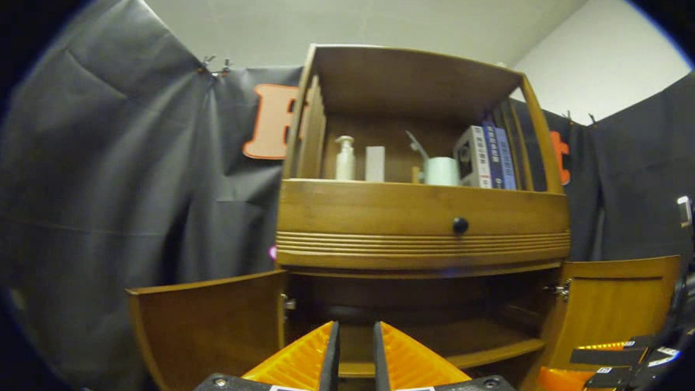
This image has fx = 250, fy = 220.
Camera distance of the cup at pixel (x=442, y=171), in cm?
Approx. 53.5 centimeters.
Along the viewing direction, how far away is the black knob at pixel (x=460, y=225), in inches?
Approx. 12.6 inches.
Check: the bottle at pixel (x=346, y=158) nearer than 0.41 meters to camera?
No.
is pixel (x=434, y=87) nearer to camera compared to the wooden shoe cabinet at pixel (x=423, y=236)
No.
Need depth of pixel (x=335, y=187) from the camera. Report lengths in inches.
Approx. 13.9 inches.
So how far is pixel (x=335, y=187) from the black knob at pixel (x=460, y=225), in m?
Approx. 0.186 meters.
